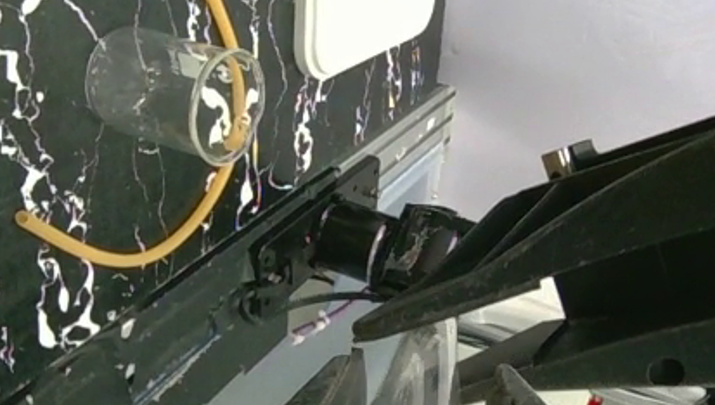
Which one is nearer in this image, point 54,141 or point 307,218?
point 54,141

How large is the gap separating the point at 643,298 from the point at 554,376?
34 millimetres

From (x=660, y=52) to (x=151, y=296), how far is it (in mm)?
540

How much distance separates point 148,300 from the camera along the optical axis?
0.477 m

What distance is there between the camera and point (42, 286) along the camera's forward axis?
1.297 ft

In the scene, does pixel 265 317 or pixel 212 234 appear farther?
pixel 265 317

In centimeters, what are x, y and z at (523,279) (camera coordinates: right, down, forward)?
(4.5, 2.1, 19.8)

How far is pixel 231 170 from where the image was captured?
50.7cm

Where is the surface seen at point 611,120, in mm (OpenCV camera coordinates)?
(272, -88, 783)

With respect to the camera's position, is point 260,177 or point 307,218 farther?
point 307,218

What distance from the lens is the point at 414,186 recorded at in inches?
33.31

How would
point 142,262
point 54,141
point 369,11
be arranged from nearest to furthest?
point 54,141 < point 142,262 < point 369,11

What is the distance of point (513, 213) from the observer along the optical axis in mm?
239

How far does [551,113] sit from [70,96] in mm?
559

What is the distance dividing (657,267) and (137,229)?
32.5 cm

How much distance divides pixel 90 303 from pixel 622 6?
1.854 feet

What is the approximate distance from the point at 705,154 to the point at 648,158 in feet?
0.114

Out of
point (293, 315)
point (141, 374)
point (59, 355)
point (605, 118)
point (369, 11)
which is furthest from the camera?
point (605, 118)

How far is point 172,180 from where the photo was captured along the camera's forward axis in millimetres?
464

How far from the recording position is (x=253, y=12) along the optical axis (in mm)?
491

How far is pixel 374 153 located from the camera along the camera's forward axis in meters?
0.723

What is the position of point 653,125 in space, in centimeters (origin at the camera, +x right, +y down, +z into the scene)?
(31.1, -8.1, 76.4)

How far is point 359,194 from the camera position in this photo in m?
0.700
